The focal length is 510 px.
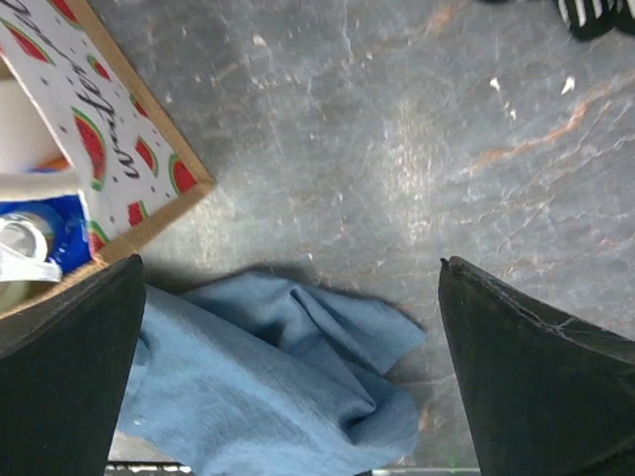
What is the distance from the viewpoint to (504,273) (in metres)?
0.390

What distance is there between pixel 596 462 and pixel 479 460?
51 mm

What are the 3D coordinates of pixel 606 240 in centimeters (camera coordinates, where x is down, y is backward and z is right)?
(0.2, -37.5, 20.8)

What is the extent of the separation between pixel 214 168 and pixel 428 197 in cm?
15.7

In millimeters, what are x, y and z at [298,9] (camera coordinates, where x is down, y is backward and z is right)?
(-151, -332, -13)

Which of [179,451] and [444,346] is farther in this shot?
[179,451]

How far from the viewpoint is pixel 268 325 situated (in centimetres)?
39.4

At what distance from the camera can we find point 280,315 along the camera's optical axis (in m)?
0.388

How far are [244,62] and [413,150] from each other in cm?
13.3

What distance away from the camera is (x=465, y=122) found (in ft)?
1.154

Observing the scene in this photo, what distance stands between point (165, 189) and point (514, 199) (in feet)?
0.795

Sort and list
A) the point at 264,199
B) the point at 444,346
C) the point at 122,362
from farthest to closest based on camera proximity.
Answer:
1. the point at 444,346
2. the point at 264,199
3. the point at 122,362

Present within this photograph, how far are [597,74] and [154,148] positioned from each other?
29.7 centimetres

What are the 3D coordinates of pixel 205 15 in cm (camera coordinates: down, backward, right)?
(-15.1, -33.6, -7.6)

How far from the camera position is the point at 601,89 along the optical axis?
13.33 inches

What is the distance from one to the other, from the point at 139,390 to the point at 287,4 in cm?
33.3

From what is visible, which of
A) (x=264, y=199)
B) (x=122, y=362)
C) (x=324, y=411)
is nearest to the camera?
(x=122, y=362)

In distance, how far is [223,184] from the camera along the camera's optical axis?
14.89 inches

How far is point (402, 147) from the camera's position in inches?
14.20

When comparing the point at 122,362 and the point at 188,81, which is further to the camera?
the point at 188,81

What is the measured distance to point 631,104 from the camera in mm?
341

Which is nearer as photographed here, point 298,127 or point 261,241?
point 298,127

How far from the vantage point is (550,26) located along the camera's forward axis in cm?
32.7
